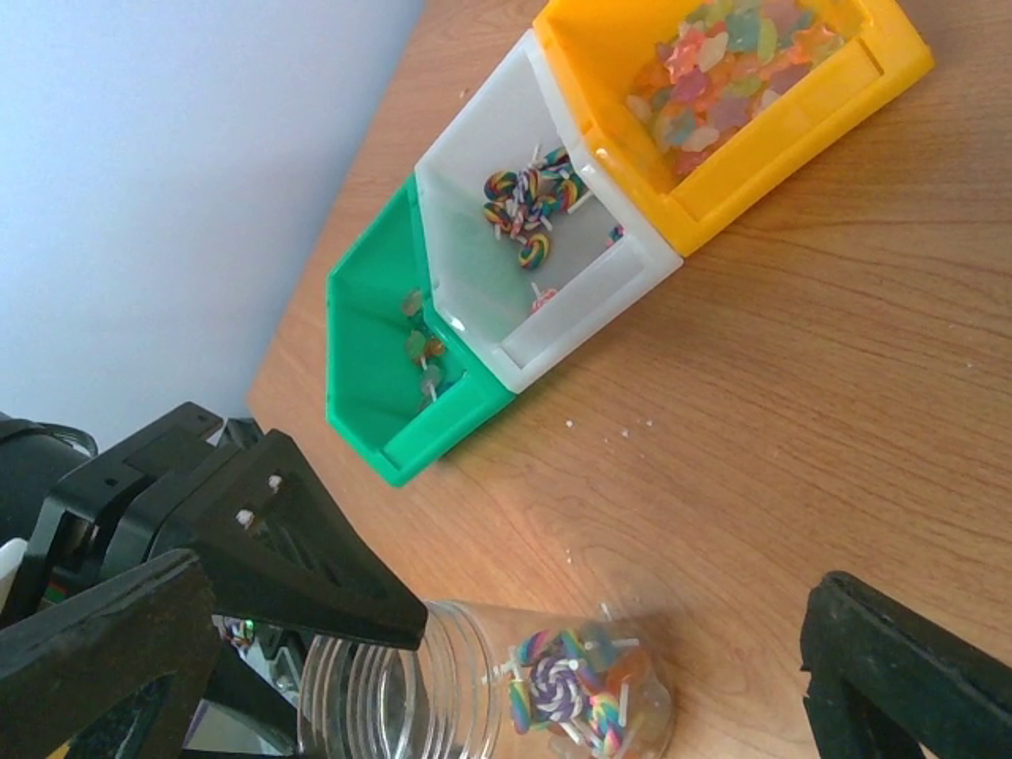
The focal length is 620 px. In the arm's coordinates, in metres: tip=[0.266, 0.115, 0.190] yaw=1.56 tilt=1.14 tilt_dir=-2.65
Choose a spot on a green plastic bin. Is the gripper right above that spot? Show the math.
Green plastic bin: at (373, 383)
Where the gripper would land: (913, 650)
Error right in the picture ≈ -0.288 m
Error up in the picture ≈ 0.186 m
Picture right, in the arm's axes = (cos(yaw), sin(yaw)) = (cos(1.56), sin(1.56)) = (0.011, 1.000)
Picture up, in the arm's axes = (-sin(yaw), cos(yaw)) = (-1.000, 0.011)
Move = error right × picture right + error up × picture up = -0.288 × (0.011, 1.000) + 0.186 × (-1.000, 0.011) = (-0.189, -0.286) m
Target = tip + move = (0.266, 0.115) + (-0.189, -0.286) = (0.077, -0.171) m
Distance to move = √((-0.189)² + (-0.286)²) = 0.343 m
Lined up (within 0.02 m)? 0.343 ≥ 0.02, so no
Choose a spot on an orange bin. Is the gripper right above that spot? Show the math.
Orange bin: at (598, 43)
Where the gripper would land: (913, 650)
Error right in the picture ≈ -0.067 m
Error up in the picture ≈ 0.333 m
Picture right, in the arm's axes = (cos(yaw), sin(yaw)) = (cos(1.56), sin(1.56)) = (0.011, 1.000)
Picture up, in the arm's axes = (-sin(yaw), cos(yaw)) = (-1.000, 0.011)
Move = error right × picture right + error up × picture up = -0.067 × (0.011, 1.000) + 0.333 × (-1.000, 0.011) = (-0.334, -0.063) m
Target = tip + move = (0.266, 0.115) + (-0.334, -0.063) = (-0.068, 0.052) m
Distance to move = √((-0.334)² + (-0.063)²) = 0.340 m
Lined up (within 0.02 m)? 0.340 ≥ 0.02, so no
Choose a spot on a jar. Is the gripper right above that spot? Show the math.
Jar: at (503, 683)
Where the gripper would land: (913, 650)
Error right in the picture ≈ -0.090 m
Error up in the picture ≈ -0.010 m
Picture right, in the arm's axes = (cos(yaw), sin(yaw)) = (cos(1.56), sin(1.56)) = (0.011, 1.000)
Picture up, in the arm's axes = (-sin(yaw), cos(yaw)) = (-1.000, 0.011)
Move = error right × picture right + error up × picture up = -0.090 × (0.011, 1.000) + (-0.010) × (-1.000, 0.011) = (0.009, -0.090) m
Target = tip + move = (0.266, 0.115) + (0.009, -0.090) = (0.275, 0.025) m
Distance to move = √(0.009² + (-0.090)²) = 0.090 m
Lined up (within 0.02 m)? 0.090 ≥ 0.02, so no
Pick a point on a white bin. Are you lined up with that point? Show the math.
White bin: at (483, 293)
Where the gripper would land: (913, 650)
Error right in the picture ≈ -0.168 m
Error up in the picture ≈ 0.204 m
Picture right, in the arm's axes = (cos(yaw), sin(yaw)) = (cos(1.56), sin(1.56)) = (0.011, 1.000)
Picture up, in the arm's axes = (-sin(yaw), cos(yaw)) = (-1.000, 0.011)
Move = error right × picture right + error up × picture up = -0.168 × (0.011, 1.000) + 0.204 × (-1.000, 0.011) = (-0.206, -0.166) m
Target = tip + move = (0.266, 0.115) + (-0.206, -0.166) = (0.060, -0.051) m
Distance to move = √((-0.206)² + (-0.166)²) = 0.265 m
Lined up (within 0.02 m)? 0.265 ≥ 0.02, so no
